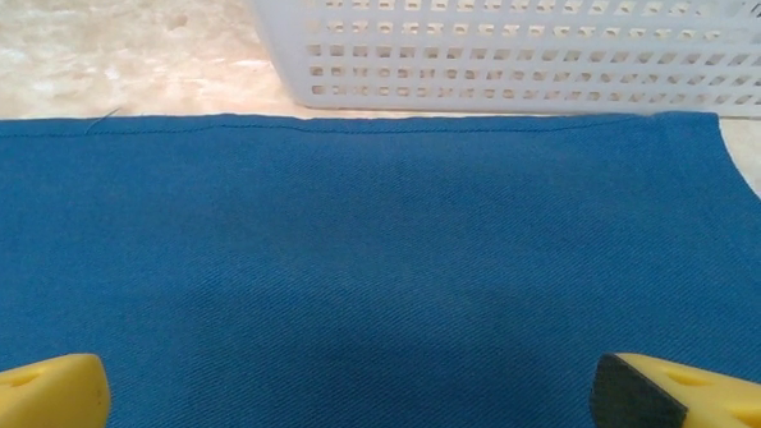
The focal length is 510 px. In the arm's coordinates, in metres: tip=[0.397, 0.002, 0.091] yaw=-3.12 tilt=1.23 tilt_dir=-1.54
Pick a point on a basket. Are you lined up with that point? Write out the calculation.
Basket: at (505, 17)
Where the gripper would land if lowered straight down: below the image
Offset right in the image ≈ 0.062 m
Offset up in the image ≈ 0.154 m
Image right, in the arm's axes = (cos(yaw), sin(yaw)) = (cos(-3.12), sin(-3.12)) = (-1.000, -0.022)
Image up, in the arm's axes = (-sin(yaw), cos(yaw)) = (0.022, -1.000)
Move = offset right × image right + offset up × image up = 0.062 × (-1.000, -0.022) + 0.154 × (0.022, -1.000) = (-0.059, -0.155) m
Target = tip + move = (0.397, 0.002) + (-0.059, -0.155) = (0.338, -0.153) m
Length of the move = √((-0.059)² + (-0.155)²) = 0.166 m
Lined up (within 0.02 m)? 0.166 ≥ 0.02, so no
